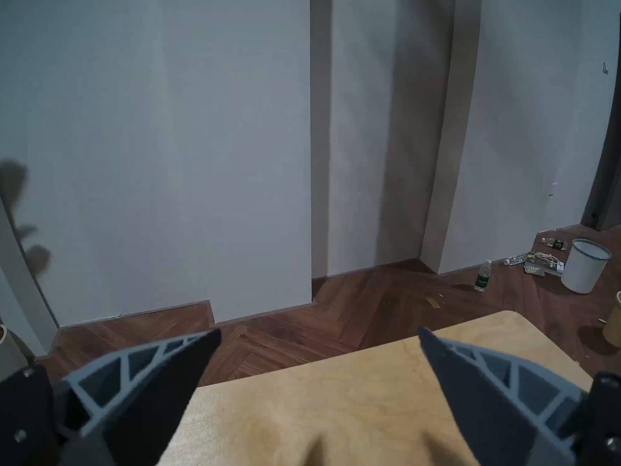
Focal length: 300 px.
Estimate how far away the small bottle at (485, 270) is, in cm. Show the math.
Real span: about 18.2 cm
Opposite edges: (478, 291), (489, 259)
Span in pixels = sqrt((489 - 478)^2 + (291 - 259)^2) = 34 px
Depth = focal length * real span / span in pixels = 300 * 18.2 / 34 = 160.6 cm
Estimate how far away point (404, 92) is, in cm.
140.4
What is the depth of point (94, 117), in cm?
102.6
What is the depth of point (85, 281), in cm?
129.6
